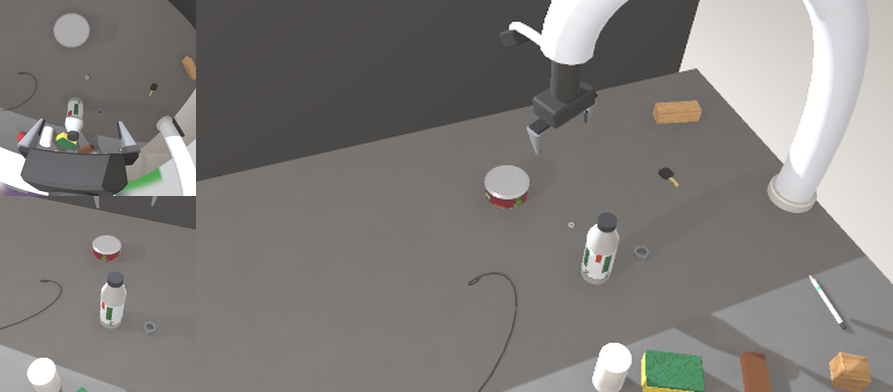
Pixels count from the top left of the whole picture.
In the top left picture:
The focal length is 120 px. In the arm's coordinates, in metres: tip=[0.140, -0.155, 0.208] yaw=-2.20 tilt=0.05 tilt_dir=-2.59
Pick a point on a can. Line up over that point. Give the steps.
Can: at (71, 30)
Where the gripper would land: (81, 66)
Gap right in the picture: about -0.021 m
Gap up in the picture: about 0.105 m
Picture right, in the arm's axes = (cos(yaw), sin(yaw)) = (cos(-2.20), sin(-2.20)) = (-0.589, -0.808)
Picture up, in the arm's axes = (-sin(yaw), cos(yaw)) = (0.808, -0.589)
Move = gap right * picture right + gap up * picture up = -0.021 * (-0.589, -0.808) + 0.105 * (0.808, -0.589) = (0.097, -0.045) m
Target = tip + move = (0.140, -0.155) + (0.097, -0.045) = (0.237, -0.200) m
Distance to move = sqrt(0.097^2 + (-0.045)^2) = 0.107 m
Lined up before the move (within 0.02 m)? 0.107 >= 0.02, so no
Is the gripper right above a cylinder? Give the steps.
Cylinder: at (46, 136)
Where the gripper would land: (81, 66)
Gap right in the picture: about -0.142 m
Gap up in the picture: about -0.255 m
Picture right, in the arm's axes = (cos(yaw), sin(yaw)) = (cos(-2.20), sin(-2.20)) = (-0.589, -0.808)
Picture up, in the arm's axes = (-sin(yaw), cos(yaw)) = (0.808, -0.589)
Move = gap right * picture right + gap up * picture up = -0.142 * (-0.589, -0.808) + (-0.255) * (0.808, -0.589) = (-0.122, 0.265) m
Target = tip + move = (0.140, -0.155) + (-0.122, 0.265) = (0.018, 0.110) m
Distance to move = sqrt((-0.122)^2 + 0.265^2) = 0.292 m
Lined up (within 0.02 m)? 0.292 >= 0.02, so no
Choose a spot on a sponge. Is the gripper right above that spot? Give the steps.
Sponge: at (64, 141)
Where the gripper would land: (81, 66)
Gap right in the picture: about -0.079 m
Gap up in the picture: about -0.315 m
Picture right, in the arm's axes = (cos(yaw), sin(yaw)) = (cos(-2.20), sin(-2.20)) = (-0.589, -0.808)
Picture up, in the arm's axes = (-sin(yaw), cos(yaw)) = (0.808, -0.589)
Move = gap right * picture right + gap up * picture up = -0.079 * (-0.589, -0.808) + (-0.315) * (0.808, -0.589) = (-0.208, 0.249) m
Target = tip + move = (0.140, -0.155) + (-0.208, 0.249) = (-0.068, 0.094) m
Distance to move = sqrt((-0.208)^2 + 0.249^2) = 0.324 m
Lined up (within 0.02 m)? 0.324 >= 0.02, so no
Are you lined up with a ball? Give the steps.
Ball: at (21, 136)
Where the gripper would land: (81, 66)
Gap right in the picture: about -0.285 m
Gap up in the picture: about -0.294 m
Picture right, in the arm's axes = (cos(yaw), sin(yaw)) = (cos(-2.20), sin(-2.20)) = (-0.589, -0.808)
Picture up, in the arm's axes = (-sin(yaw), cos(yaw)) = (0.808, -0.589)
Move = gap right * picture right + gap up * picture up = -0.285 * (-0.589, -0.808) + (-0.294) * (0.808, -0.589) = (-0.070, 0.403) m
Target = tip + move = (0.140, -0.155) + (-0.070, 0.403) = (0.070, 0.248) m
Distance to move = sqrt((-0.070)^2 + 0.403^2) = 0.409 m
Lined up (within 0.02 m)? 0.409 >= 0.02, so no
